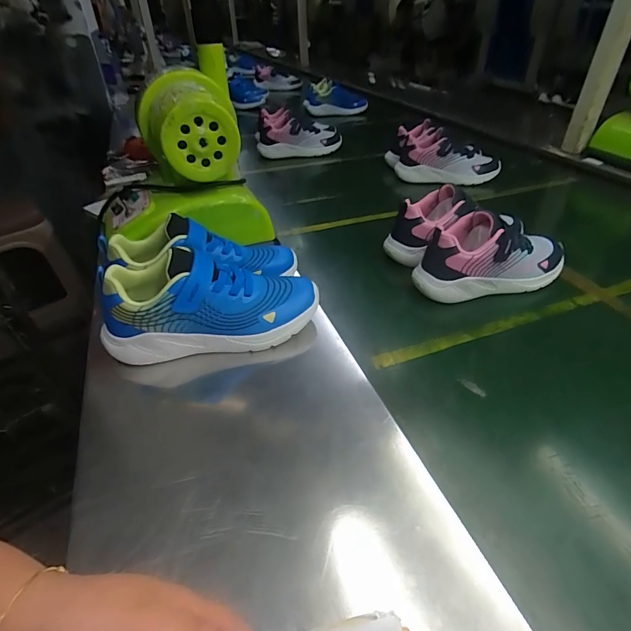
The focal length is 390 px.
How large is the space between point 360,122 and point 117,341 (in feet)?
4.196

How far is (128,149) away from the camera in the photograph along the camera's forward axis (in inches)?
35.95

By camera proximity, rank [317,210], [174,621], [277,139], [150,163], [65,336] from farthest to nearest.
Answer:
[65,336]
[277,139]
[150,163]
[317,210]
[174,621]

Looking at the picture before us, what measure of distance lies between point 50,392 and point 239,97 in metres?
1.283

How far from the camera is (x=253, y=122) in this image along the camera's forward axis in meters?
1.578

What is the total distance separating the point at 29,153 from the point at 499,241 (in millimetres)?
1691

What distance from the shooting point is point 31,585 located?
19.4 centimetres

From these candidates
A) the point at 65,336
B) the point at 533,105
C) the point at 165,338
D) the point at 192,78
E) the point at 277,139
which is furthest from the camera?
the point at 533,105

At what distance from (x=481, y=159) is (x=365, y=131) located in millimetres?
632

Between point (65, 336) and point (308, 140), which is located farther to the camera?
point (65, 336)

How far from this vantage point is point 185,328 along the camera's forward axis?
15.56 inches

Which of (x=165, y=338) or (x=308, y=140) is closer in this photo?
(x=165, y=338)

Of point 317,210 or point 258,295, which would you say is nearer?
point 258,295

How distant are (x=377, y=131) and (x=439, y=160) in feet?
1.983

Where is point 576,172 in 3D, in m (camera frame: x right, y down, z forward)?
(0.574, -0.315, 0.863)

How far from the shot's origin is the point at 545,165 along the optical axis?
0.926 m

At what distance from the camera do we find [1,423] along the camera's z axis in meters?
0.812

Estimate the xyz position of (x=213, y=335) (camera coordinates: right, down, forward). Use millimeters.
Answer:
(-106, 21, 408)

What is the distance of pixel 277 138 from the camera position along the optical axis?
100.9 cm

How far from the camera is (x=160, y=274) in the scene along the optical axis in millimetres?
427

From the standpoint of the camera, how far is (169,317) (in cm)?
38.3

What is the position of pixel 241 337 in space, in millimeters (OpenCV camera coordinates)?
(-78, 23, 413)

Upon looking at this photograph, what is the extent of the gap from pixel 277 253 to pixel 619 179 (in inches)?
29.88
